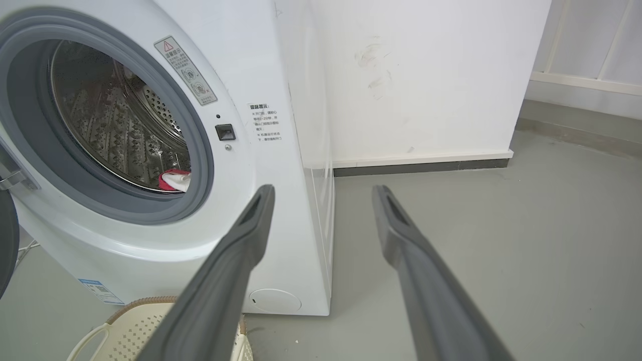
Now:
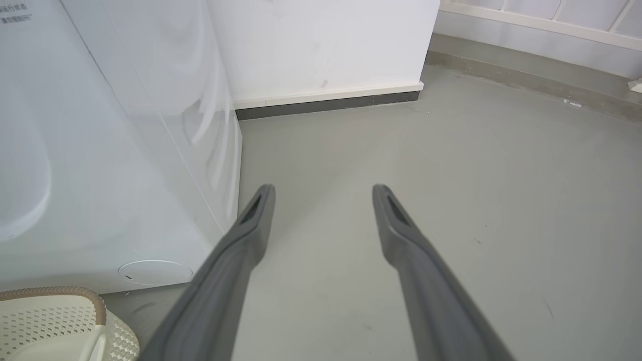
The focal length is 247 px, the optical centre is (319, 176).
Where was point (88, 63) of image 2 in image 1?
[298, 159]
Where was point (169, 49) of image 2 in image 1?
[316, 137]
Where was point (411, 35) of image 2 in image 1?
[500, 109]
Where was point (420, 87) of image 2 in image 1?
[510, 155]
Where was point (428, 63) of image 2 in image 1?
[518, 129]
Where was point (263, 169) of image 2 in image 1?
[354, 223]
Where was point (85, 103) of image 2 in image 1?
[286, 180]
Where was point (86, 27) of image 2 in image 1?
[300, 138]
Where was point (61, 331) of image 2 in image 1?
hidden
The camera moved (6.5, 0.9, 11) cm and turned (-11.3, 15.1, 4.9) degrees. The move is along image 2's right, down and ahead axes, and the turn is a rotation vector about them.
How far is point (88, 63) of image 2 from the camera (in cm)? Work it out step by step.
Match in image 1: (298, 159)
Lens distortion: too large to triangulate
Estimated depth ≈ 18.3 cm
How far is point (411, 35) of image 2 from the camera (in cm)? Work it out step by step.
Match in image 1: (500, 109)
Lens distortion: small
Without the rotation = (500, 109) rotated by (11.3, -15.1, -4.9) degrees = (416, 55)
Disparity in y = 55 - 35 = 20 px
Pixels from centre = 55 - 176 = -121 px
Depth = (focal length × move down - pixels from centre × move ahead) / disparity = (247 × 0.9 - (-121) × 11) / 20 = (222.3 - (-1331)) / 20 = 1553.3 / 20 = 77.7 cm
